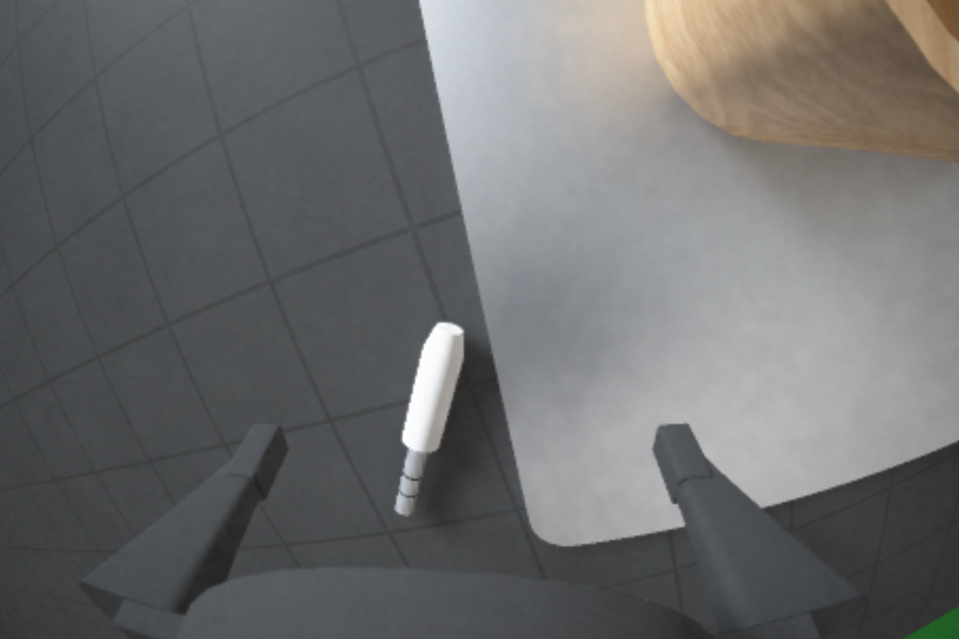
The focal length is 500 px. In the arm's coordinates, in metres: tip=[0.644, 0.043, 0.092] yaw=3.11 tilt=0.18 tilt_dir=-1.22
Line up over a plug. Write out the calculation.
Plug: pixel (428, 408)
Where the gripper would land: (480, 381)
Error right in the image: about -0.014 m
Error up in the image: about -0.003 m
Image right, in the arm's axes = (cos(yaw), sin(yaw)) = (cos(3.11), sin(3.11)) = (-1.000, 0.032)
Image up, in the arm's axes = (-sin(yaw), cos(yaw)) = (-0.032, -1.000)
Move = error right * image right + error up * image up = -0.014 * (-1.000, 0.032) + (-0.003) * (-0.032, -1.000) = (0.014, 0.003) m
New position = tip + move = (0.644, 0.043) + (0.014, 0.003) = (0.658, 0.046) m
Distance to move = sqrt(0.014^2 + 0.003^2) = 0.014 m
Lined up before the move (within 0.02 m)? 0.014 < 0.02, so yes
